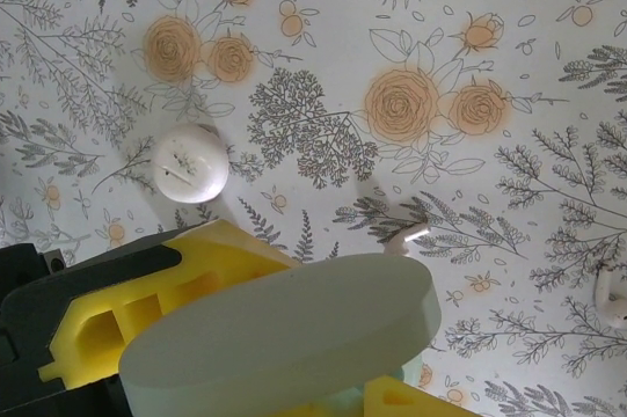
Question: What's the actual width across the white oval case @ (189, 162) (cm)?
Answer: 4.7 centimeters

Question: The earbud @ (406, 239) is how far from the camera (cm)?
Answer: 26.2 centimeters

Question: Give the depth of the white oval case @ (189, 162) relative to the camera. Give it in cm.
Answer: 26.9 centimeters

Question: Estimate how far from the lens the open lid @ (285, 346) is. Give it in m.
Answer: 0.071 meters

